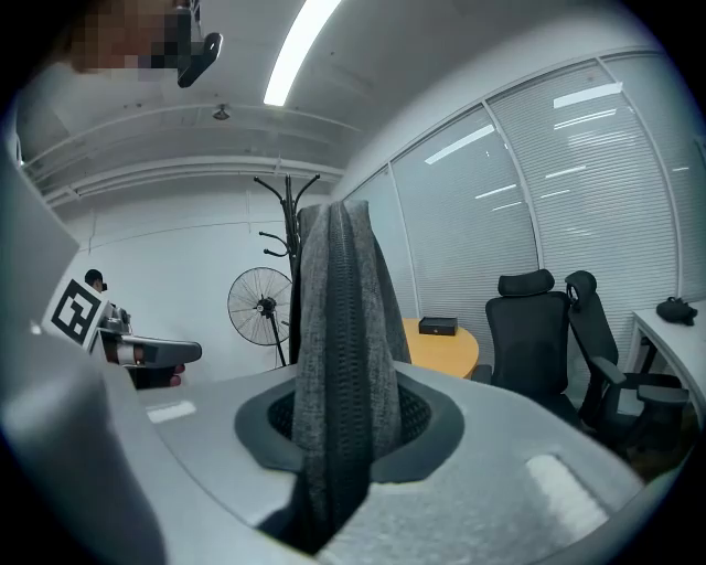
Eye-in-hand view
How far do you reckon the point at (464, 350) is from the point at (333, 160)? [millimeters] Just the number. 2993
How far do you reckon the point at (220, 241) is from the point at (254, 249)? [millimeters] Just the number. 464
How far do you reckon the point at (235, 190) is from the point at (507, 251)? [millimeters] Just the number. 3077
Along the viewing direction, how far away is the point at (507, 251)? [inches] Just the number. 35.9
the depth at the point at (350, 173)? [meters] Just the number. 2.181
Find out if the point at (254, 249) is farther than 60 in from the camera yes
